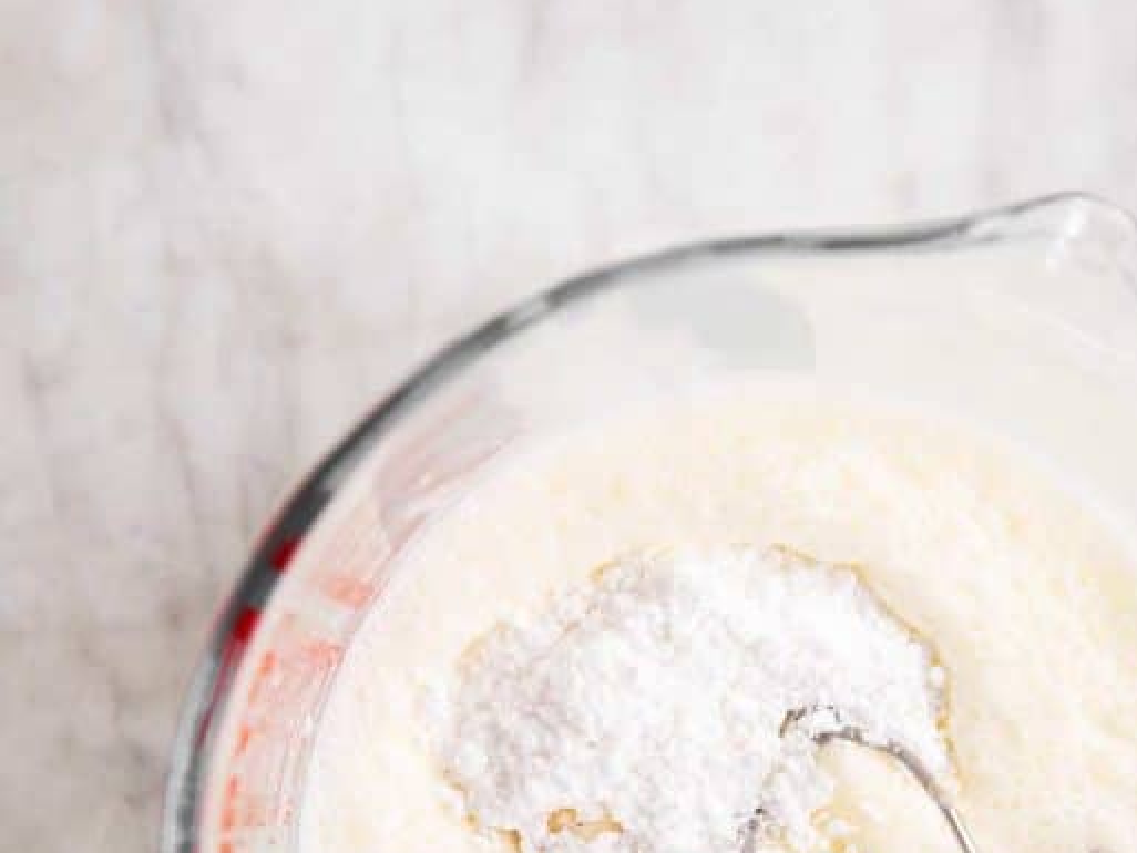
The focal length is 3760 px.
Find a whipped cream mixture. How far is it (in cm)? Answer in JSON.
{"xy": [634, 809], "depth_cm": 58.3}
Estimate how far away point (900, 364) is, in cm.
60.9
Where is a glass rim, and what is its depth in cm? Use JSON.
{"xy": [251, 610], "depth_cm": 56.2}
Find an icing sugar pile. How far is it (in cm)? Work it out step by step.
Location: (683, 741)
Endpoints: (488, 827), (907, 628)
Apparent size = √((907 - 488)² + (827 - 628)²) = 464 px
Physical size ≈ 7.2 cm
Distance from the camera = focal length × physical size / apparent size = 3760 × 7.2 / 464 = 58.3 cm
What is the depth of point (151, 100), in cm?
66.0
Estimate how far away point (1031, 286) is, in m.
0.59
